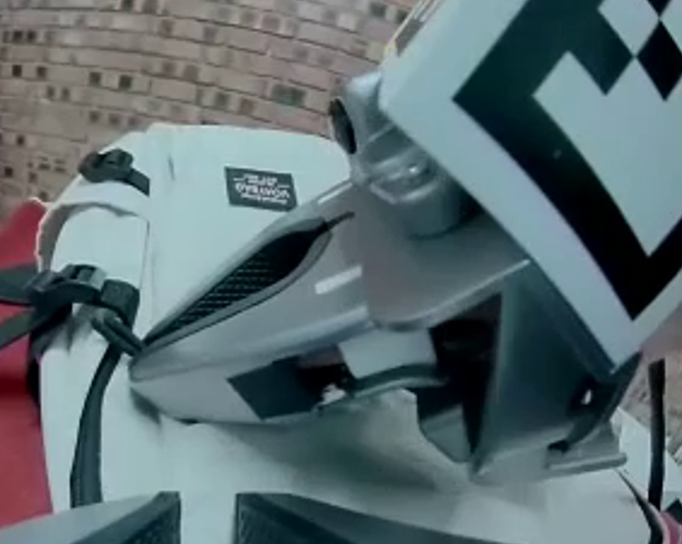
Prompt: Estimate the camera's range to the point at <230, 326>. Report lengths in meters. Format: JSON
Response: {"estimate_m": 0.097}

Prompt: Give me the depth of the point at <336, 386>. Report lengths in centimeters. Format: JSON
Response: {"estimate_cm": 10.0}

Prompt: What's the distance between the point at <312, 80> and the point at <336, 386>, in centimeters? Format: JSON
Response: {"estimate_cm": 106.1}

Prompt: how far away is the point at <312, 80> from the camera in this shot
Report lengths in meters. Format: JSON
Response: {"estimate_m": 0.996}

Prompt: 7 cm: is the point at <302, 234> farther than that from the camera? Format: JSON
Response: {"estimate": true}

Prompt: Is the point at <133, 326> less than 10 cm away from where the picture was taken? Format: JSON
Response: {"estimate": false}

